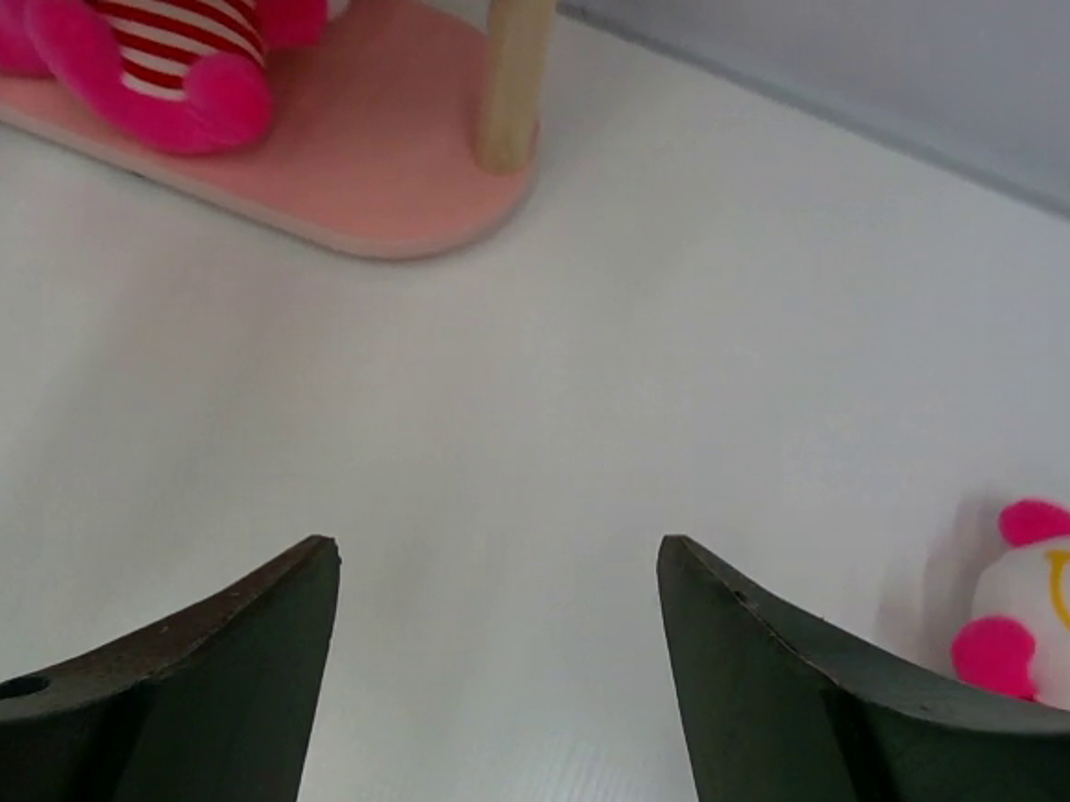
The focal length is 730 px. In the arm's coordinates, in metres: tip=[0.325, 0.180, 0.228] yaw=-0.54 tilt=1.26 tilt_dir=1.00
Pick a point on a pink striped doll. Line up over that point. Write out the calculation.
Pink striped doll: pixel (172, 69)
Spot straight below the gripper: (455, 660)
Error right in the picture ≈ -0.151 m
Error up in the picture ≈ 0.269 m
Picture right, in the arm's axes = (cos(yaw), sin(yaw)) = (cos(-0.54), sin(-0.54)) = (0.858, -0.514)
Picture up, in the arm's axes = (-sin(yaw), cos(yaw)) = (0.514, 0.858)
Move = error right · picture right + error up · picture up = -0.151 · (0.858, -0.514) + 0.269 · (0.514, 0.858) = (0.009, 0.308) m
Target = tip + move = (0.325, 0.180) + (0.009, 0.308) = (0.334, 0.488) m
Length of the move = √(0.009² + 0.308²) = 0.308 m
Lined up already (within 0.02 m)? 0.308 ≥ 0.02, so no
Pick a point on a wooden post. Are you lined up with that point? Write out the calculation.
Wooden post: pixel (512, 36)
Spot straight below the gripper: (455, 660)
Error right in the picture ≈ 0.013 m
Error up in the picture ≈ 0.263 m
Picture right, in the arm's axes = (cos(yaw), sin(yaw)) = (cos(-0.54), sin(-0.54)) = (0.858, -0.514)
Picture up, in the arm's axes = (-sin(yaw), cos(yaw)) = (0.514, 0.858)
Move = error right · picture right + error up · picture up = 0.013 · (0.858, -0.514) + 0.263 · (0.514, 0.858) = (0.146, 0.219) m
Target = tip + move = (0.325, 0.180) + (0.146, 0.219) = (0.471, 0.399) m
Length of the move = √(0.146² + 0.219²) = 0.263 m
Lined up (within 0.02 m)? 0.263 ≥ 0.02, so no
